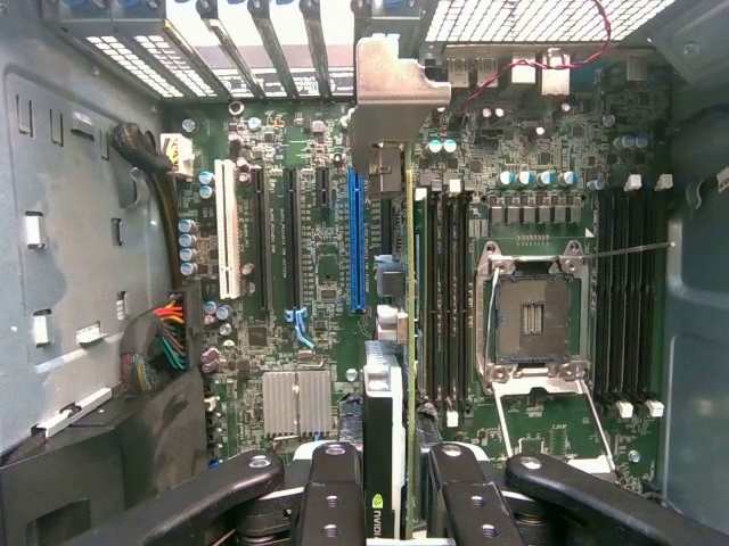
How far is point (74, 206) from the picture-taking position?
0.196 meters

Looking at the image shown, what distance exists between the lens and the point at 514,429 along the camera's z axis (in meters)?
0.306

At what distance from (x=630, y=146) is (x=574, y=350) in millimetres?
138

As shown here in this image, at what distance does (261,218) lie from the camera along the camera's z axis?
28.8cm

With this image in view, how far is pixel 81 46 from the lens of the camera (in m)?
0.194

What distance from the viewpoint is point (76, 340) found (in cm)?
19.5

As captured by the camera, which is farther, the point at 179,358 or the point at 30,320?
the point at 179,358

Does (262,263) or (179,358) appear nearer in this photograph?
(179,358)

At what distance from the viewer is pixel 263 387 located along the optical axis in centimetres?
29.4

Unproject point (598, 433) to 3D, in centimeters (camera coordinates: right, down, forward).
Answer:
(16.2, 10.8, 30.7)

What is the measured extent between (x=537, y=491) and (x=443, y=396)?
20.9 centimetres

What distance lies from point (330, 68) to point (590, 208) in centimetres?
18.8

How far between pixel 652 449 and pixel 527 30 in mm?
287

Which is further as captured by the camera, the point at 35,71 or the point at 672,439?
the point at 672,439

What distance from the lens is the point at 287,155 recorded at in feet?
0.942

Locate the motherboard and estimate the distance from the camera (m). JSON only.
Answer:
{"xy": [547, 432], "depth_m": 0.307}

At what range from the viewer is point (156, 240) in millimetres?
276

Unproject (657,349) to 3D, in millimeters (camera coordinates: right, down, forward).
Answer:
(200, 49, 301)
